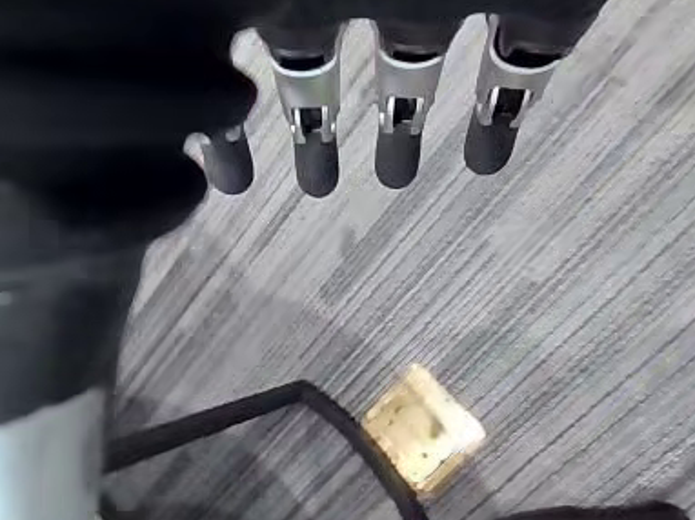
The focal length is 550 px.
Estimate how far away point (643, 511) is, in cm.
49.4
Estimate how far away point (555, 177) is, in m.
0.538
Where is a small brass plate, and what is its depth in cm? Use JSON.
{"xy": [424, 430], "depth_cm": 57.9}
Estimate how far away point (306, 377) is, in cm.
64.0
